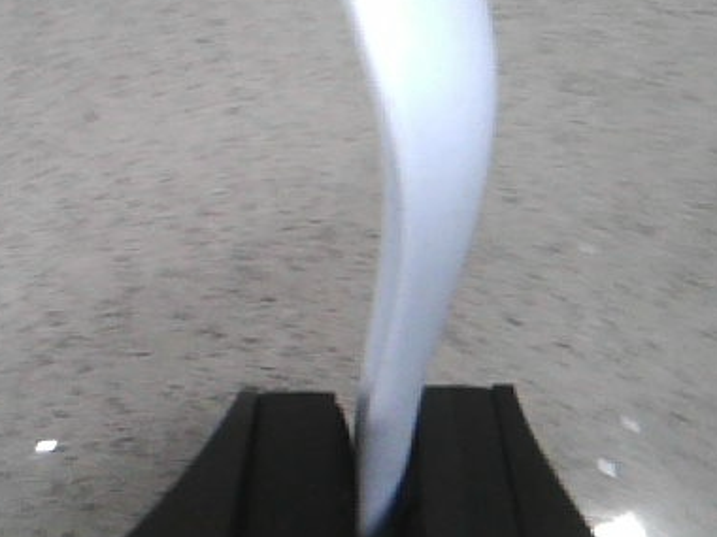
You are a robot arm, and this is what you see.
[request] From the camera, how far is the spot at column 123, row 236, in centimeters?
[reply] 32.0 cm
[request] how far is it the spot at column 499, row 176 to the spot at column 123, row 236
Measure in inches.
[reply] 5.2 in
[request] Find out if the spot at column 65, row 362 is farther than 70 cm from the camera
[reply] nope
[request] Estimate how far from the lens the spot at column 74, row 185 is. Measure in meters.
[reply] 0.325 m
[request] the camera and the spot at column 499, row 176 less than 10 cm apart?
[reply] nope
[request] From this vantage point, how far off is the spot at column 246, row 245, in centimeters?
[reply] 32.0 cm
